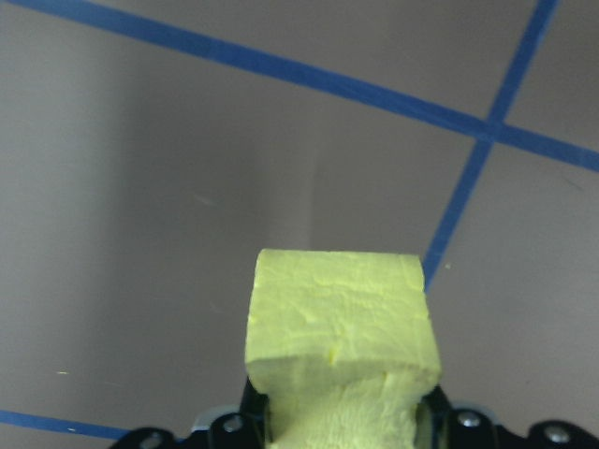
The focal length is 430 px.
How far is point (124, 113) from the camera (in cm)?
20.6
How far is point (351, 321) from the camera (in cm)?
14.1
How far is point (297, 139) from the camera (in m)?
0.22
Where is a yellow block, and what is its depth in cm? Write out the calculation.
Location: (342, 354)
Edges: (246, 349), (436, 349)
Size in pixels = 436 − 246 = 190 px
True size ≈ 5.8 cm
Depth = focal length × true size ÷ size in pixels = 430 × 5.8 ÷ 190 = 13.1 cm
